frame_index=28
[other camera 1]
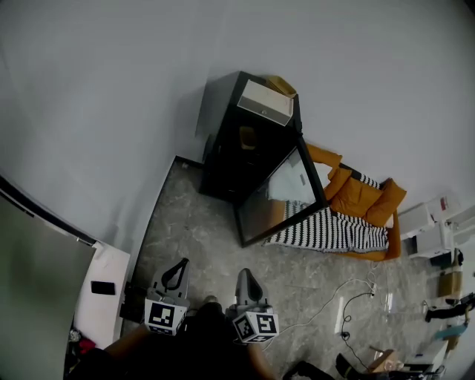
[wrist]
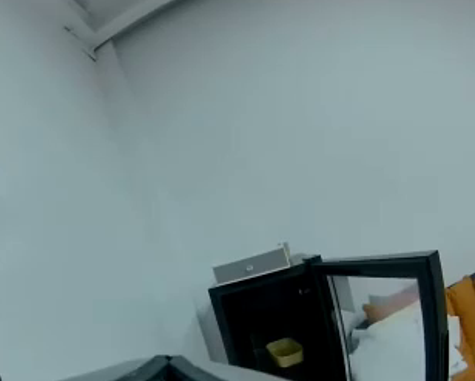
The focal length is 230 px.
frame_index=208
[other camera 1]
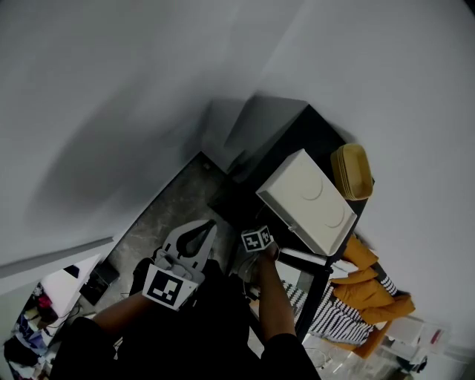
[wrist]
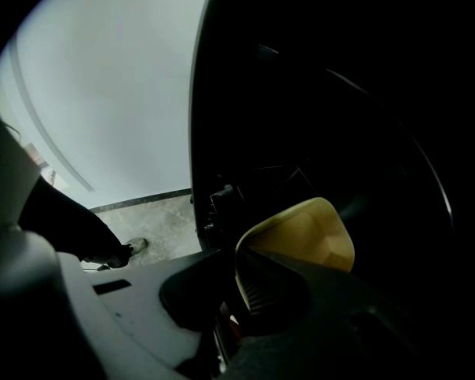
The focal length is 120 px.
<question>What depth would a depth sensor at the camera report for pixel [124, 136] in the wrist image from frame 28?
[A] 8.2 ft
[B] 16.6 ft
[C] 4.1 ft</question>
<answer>[C]</answer>
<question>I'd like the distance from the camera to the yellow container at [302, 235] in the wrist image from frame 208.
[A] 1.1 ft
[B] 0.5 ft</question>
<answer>[B]</answer>
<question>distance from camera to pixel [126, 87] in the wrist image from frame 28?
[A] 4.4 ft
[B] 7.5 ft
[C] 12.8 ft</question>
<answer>[A]</answer>
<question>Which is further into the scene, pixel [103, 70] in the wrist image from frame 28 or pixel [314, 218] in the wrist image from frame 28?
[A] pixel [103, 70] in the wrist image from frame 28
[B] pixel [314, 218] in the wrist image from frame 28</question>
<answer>[A]</answer>
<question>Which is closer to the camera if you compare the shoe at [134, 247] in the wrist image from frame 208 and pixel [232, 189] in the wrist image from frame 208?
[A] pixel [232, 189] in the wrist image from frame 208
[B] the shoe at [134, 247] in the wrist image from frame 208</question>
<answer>[A]</answer>
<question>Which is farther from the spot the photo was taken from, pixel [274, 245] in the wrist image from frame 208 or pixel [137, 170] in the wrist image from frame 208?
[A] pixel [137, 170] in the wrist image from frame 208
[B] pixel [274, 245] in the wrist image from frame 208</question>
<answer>[A]</answer>
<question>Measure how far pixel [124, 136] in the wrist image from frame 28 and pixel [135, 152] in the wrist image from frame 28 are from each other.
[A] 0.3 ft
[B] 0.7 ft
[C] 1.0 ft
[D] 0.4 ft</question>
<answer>[D]</answer>
